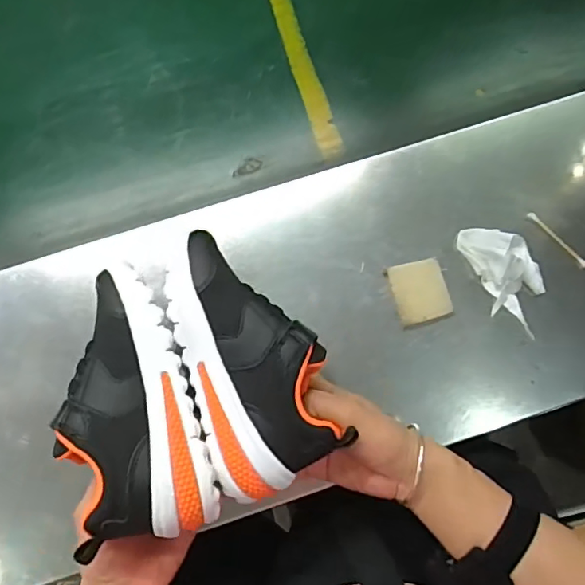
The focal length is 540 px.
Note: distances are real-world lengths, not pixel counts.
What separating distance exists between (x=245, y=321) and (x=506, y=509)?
0.233 metres

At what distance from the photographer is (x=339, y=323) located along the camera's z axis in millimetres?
474

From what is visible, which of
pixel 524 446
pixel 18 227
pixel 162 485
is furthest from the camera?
pixel 524 446

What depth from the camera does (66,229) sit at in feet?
1.714

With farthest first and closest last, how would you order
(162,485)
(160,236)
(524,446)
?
(524,446) → (160,236) → (162,485)

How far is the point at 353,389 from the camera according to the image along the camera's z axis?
465 mm

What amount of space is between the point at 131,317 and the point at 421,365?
25.1cm

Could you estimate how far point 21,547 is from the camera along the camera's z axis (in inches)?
18.09

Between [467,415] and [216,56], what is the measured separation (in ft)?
1.405

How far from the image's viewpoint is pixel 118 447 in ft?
1.174

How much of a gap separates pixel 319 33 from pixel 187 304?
33.8cm

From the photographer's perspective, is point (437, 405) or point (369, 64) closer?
point (437, 405)

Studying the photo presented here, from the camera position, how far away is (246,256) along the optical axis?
1.604 ft

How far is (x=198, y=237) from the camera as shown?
0.413 m

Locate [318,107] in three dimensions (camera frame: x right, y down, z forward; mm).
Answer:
(26, -186, 540)

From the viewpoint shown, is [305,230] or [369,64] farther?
[369,64]

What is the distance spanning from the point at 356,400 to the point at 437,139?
10.49 inches

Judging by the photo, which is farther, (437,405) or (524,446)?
(524,446)

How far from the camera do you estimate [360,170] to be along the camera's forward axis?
0.503m

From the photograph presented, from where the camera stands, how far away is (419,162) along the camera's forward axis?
0.502 meters

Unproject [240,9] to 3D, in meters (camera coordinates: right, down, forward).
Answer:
(-0.054, -0.295, 0.558)

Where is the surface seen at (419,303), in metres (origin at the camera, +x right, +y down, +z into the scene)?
(0.112, 0.010, 0.473)

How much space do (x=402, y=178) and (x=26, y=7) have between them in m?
0.431
